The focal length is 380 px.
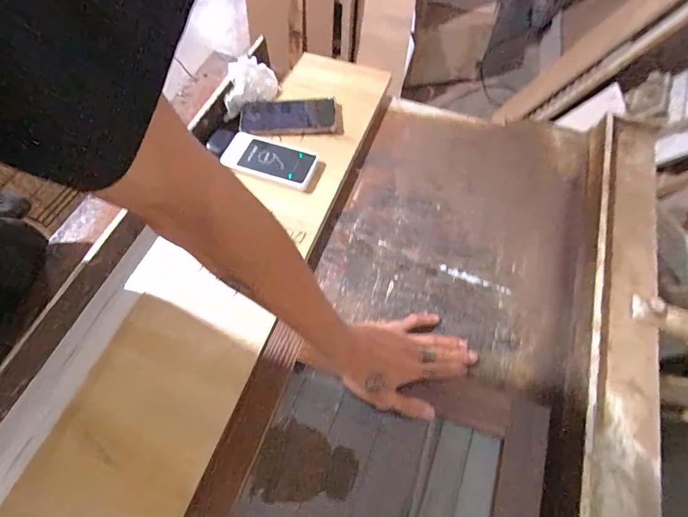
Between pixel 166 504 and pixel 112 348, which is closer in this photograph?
pixel 166 504

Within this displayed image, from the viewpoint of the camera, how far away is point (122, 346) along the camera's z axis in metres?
0.467

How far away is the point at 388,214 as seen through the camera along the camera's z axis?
1.970 feet

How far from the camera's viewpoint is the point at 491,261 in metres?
0.550

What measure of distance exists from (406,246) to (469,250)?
94mm

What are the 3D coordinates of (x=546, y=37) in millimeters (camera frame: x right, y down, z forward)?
(929, -1013, 1720)

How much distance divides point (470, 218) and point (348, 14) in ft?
4.518

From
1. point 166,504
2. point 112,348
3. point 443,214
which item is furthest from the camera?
point 443,214

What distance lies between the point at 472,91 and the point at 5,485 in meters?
2.026

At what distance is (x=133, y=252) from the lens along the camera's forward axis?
1.716ft

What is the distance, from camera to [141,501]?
40.3 cm

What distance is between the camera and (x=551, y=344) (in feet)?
1.591

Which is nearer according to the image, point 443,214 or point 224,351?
point 224,351

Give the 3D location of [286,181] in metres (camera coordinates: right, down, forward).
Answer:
(-0.091, -0.122, 0.589)

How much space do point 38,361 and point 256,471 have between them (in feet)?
0.975

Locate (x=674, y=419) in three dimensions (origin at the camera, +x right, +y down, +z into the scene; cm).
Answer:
(45.4, 22.1, 51.5)

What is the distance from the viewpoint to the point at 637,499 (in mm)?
374

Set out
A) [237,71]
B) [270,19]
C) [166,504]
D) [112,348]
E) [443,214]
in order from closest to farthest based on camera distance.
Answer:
[166,504]
[112,348]
[443,214]
[237,71]
[270,19]

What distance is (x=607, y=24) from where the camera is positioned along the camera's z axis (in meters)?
1.346

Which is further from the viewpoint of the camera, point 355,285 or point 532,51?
point 532,51

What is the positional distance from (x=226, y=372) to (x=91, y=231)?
13.24 inches

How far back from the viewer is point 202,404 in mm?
445

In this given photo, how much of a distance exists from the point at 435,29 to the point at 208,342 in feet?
5.523
